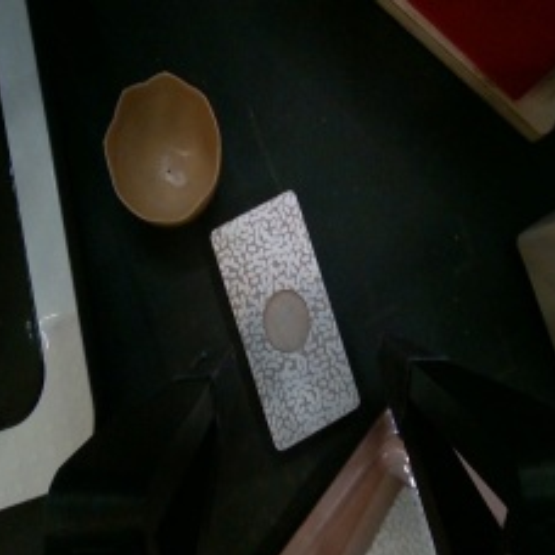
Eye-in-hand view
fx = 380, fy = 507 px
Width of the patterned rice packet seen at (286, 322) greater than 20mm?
Yes.

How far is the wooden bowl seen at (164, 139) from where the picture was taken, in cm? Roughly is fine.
It's roughly 16cm from the lens.

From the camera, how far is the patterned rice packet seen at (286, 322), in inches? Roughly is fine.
Around 6in.

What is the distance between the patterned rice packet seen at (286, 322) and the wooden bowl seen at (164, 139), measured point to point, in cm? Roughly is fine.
That's roughly 8cm.

